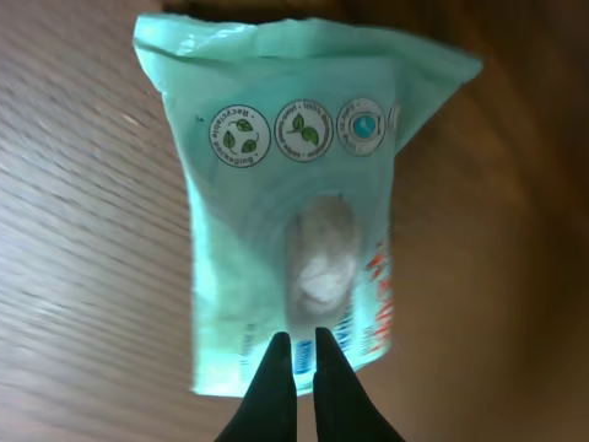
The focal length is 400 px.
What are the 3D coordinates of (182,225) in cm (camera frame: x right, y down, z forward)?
(-3.6, 0.1, 12.8)

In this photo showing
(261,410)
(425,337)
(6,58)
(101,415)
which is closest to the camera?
(261,410)

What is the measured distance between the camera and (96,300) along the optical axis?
0.424 ft

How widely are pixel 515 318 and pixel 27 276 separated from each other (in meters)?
0.20

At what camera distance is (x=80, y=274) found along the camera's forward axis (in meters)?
0.12

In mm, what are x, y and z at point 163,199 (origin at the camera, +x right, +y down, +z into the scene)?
(-40, -7, 123)

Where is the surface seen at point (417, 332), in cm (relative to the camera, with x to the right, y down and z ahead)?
(5.4, 4.9, 17.6)

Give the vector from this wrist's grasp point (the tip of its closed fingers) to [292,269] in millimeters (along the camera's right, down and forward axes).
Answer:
(0, -21, 15)

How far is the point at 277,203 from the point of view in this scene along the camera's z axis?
106mm

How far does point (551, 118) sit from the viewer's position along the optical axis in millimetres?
152

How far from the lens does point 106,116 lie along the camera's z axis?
110 millimetres

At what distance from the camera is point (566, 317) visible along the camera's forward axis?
0.20 metres

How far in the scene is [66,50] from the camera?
0.10 m

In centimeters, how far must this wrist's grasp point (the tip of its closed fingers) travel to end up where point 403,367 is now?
10.5

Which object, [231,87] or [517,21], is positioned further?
[517,21]

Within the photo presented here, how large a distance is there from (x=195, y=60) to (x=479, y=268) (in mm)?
140

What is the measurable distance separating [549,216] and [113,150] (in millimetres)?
173

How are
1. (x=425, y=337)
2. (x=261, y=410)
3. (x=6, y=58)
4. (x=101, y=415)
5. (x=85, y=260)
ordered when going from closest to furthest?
(x=261, y=410)
(x=6, y=58)
(x=85, y=260)
(x=101, y=415)
(x=425, y=337)

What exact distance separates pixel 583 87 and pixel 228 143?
0.458 feet

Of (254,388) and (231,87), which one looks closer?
(254,388)

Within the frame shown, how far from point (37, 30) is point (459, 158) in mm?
137

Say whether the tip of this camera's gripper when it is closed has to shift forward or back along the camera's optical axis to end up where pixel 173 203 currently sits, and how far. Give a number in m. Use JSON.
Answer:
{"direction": "forward", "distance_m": 0.029}

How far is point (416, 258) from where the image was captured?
0.16 meters

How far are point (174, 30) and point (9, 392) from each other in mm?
129

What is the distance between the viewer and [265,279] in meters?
0.11

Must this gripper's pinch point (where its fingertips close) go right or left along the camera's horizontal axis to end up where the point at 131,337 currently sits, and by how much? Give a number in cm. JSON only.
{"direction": "left", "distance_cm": 5.6}

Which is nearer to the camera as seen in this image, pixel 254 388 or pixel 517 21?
pixel 254 388
